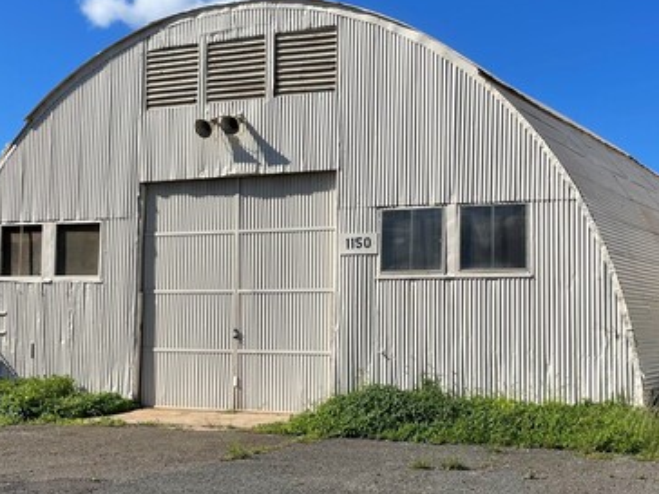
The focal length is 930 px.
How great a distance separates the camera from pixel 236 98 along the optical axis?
16000mm

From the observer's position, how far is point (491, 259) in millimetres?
13747

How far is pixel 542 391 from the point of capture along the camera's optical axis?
1316 centimetres

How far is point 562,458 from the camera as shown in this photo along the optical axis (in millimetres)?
10993

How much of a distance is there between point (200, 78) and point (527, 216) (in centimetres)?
632

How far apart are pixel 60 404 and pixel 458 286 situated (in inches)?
281

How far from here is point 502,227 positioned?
13.7 meters

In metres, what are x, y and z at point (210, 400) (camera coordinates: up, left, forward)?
(-2.64, 2.02, 16.05)

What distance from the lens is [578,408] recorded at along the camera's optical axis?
41.1 ft

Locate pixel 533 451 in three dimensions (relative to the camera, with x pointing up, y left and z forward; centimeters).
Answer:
(-260, -259, 1165)

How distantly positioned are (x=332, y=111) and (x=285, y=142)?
3.18 ft

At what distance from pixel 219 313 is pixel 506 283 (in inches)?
203

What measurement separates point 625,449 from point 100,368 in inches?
376

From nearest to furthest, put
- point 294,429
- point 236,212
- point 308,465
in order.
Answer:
point 308,465
point 294,429
point 236,212

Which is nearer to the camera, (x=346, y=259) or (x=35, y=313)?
(x=346, y=259)

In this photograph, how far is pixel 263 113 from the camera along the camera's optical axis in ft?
51.7

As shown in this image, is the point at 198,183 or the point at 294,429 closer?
the point at 294,429

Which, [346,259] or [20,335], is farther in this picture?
[20,335]

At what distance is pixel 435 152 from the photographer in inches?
564

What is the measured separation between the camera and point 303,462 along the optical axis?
36.2 ft

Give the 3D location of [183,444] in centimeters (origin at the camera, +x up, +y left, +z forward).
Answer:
(-266, 196, 1264)

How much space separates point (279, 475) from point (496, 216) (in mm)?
5582

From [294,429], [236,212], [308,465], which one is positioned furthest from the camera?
[236,212]
